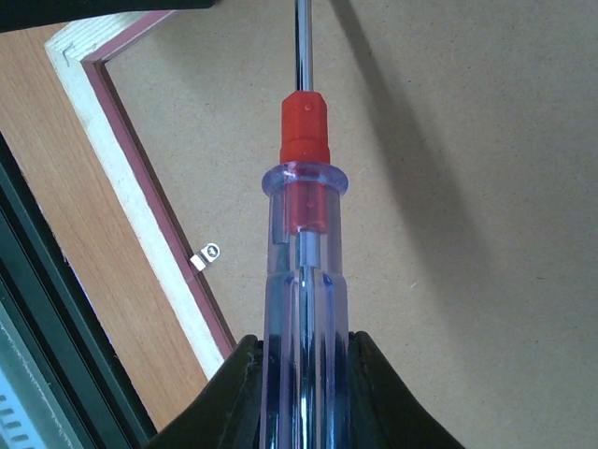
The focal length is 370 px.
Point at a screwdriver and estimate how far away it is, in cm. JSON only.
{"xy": [306, 326], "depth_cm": 8.2}
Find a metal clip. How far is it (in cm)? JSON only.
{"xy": [208, 253], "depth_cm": 18.0}
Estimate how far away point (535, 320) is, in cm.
15.3
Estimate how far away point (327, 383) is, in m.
0.078
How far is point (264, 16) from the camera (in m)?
0.147
